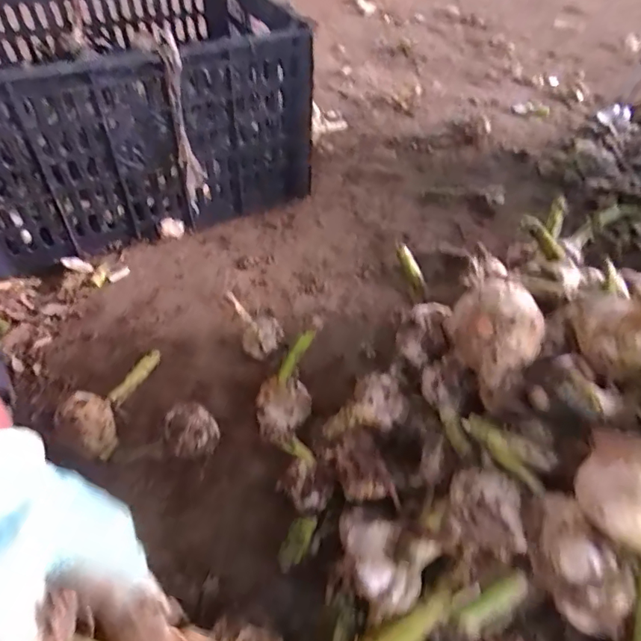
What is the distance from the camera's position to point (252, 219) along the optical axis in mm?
666

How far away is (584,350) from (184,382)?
36.6 cm

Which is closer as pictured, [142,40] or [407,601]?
[407,601]

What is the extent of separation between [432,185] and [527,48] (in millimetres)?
644

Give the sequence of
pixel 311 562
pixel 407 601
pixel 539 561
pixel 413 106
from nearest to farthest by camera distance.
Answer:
1. pixel 539 561
2. pixel 407 601
3. pixel 311 562
4. pixel 413 106

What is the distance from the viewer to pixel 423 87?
3.282 feet

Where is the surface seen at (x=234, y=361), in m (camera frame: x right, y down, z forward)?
(-0.090, 0.044, 0.498)

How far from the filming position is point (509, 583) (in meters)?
0.271

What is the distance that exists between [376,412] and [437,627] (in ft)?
0.473

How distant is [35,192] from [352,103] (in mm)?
641

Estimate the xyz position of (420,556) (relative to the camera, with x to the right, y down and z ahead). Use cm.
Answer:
(6.2, 14.6, 29.1)

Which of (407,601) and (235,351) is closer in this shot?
(407,601)

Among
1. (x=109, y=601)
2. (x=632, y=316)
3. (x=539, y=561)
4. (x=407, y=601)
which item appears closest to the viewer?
(x=109, y=601)

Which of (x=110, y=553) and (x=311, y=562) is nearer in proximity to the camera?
(x=110, y=553)

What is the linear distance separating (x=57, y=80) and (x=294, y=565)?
0.477m

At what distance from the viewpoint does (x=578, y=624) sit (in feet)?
0.703

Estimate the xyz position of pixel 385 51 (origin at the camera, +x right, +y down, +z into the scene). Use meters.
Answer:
(0.151, -0.629, 1.101)

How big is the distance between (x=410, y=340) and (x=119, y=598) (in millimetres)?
283

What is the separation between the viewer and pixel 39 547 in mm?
178

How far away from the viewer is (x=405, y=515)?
12.10 inches

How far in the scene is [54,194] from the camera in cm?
52.3

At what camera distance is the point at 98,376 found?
1.608 ft

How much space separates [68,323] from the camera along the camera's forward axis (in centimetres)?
51.9
